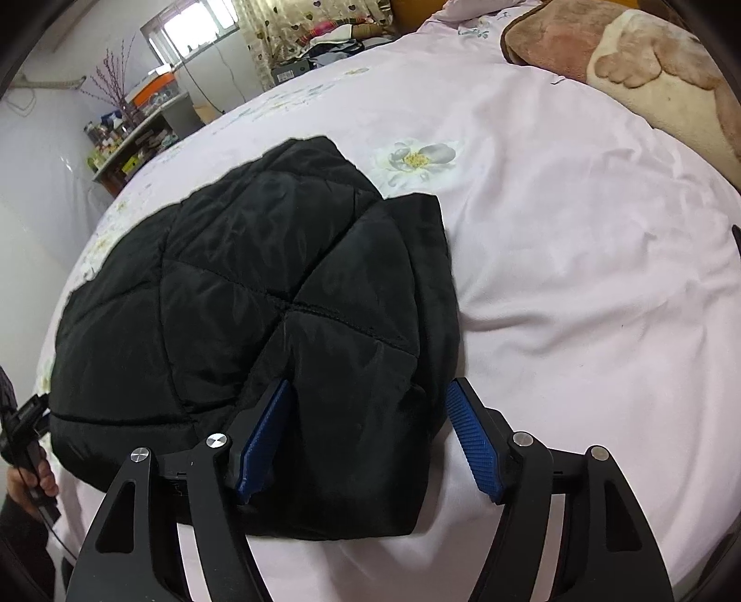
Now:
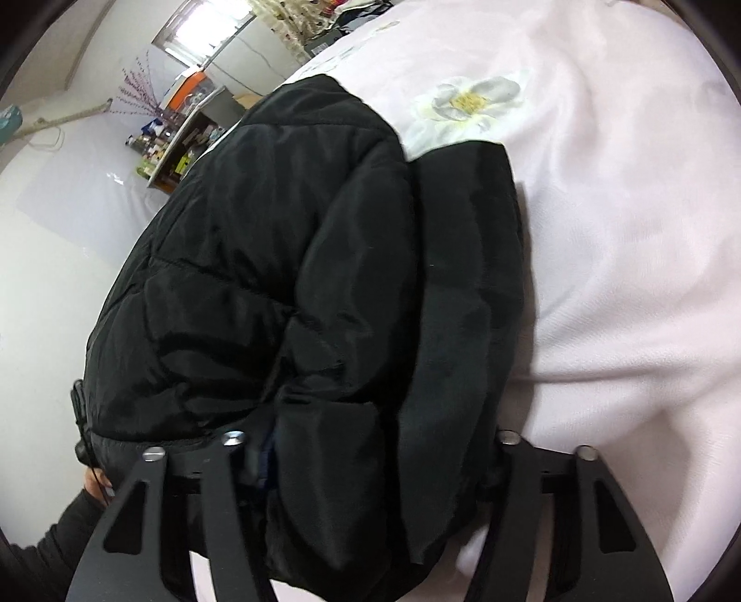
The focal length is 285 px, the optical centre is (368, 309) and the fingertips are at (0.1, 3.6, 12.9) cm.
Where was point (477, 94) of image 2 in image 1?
[423, 154]
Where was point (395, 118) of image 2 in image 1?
[358, 163]
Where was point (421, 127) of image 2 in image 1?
[377, 174]
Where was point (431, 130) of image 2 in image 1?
[385, 177]
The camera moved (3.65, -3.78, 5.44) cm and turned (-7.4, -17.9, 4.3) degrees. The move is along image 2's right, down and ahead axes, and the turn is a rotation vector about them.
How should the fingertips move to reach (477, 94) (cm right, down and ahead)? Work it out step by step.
Same point in image 1: (423, 154)
Lens distortion: too large to triangulate
Estimated depth ~ 14.5 cm
Right of the camera ~ 7.6 cm
Down from the camera ~ -15.0 cm
From the fingertips = (right, down, depth) - fingertips = (7.6, -15.0, 14.5) - (0.1, 3.6, 12.9) = (7.5, -18.6, 1.6) cm
If I closed now, would that point be between the fingertips? no
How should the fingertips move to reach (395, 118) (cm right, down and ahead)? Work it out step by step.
Same point in image 1: (358, 163)
Lens distortion: too large to triangulate
Estimated depth ~ 19.0 cm
Right of the camera ~ 2.2 cm
Down from the camera ~ -15.3 cm
From the fingertips = (right, down, depth) - fingertips = (2.2, -15.3, 19.0) - (0.1, 3.6, 12.9) = (2.1, -18.9, 6.1) cm
If I closed now, would that point be between the fingertips? no
